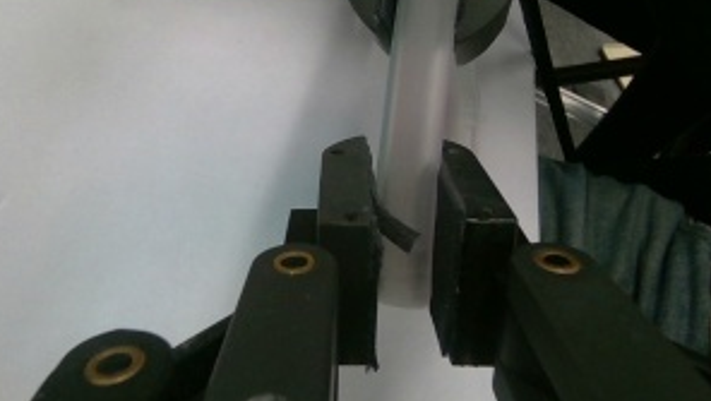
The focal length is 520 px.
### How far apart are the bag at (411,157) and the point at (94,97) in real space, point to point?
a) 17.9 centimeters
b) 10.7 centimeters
a)

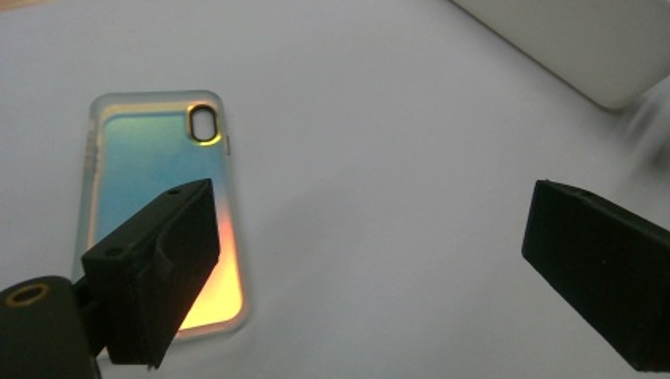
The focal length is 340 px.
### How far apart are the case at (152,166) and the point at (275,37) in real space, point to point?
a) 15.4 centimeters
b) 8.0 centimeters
a)

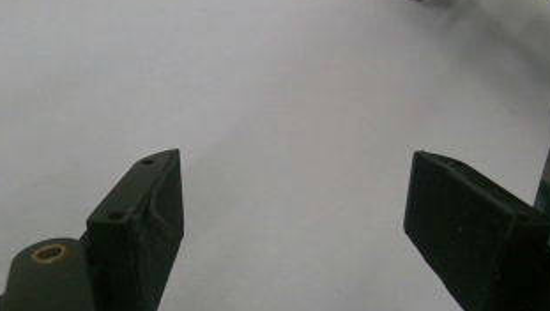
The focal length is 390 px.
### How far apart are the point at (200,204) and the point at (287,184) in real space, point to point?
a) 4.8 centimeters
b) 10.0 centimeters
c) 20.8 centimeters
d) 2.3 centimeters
a)

